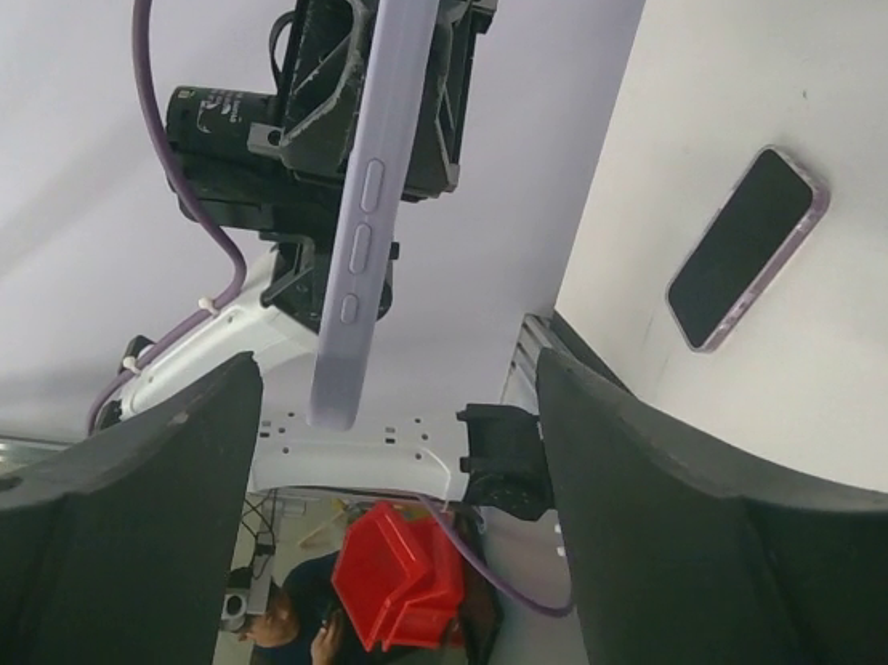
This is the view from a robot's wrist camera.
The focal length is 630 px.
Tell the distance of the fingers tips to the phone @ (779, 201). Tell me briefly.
Distance is 37.2 centimetres.
